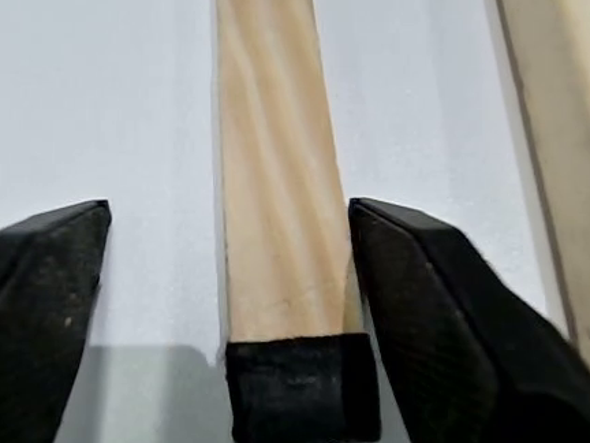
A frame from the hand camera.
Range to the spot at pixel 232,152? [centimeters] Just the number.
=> 9.1
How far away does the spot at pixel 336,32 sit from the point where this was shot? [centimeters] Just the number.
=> 12.0
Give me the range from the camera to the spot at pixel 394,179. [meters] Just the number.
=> 0.111
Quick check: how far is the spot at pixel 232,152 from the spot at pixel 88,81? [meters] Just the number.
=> 0.053
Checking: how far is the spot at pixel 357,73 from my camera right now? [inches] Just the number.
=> 4.6
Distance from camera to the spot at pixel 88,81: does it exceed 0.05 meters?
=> Yes
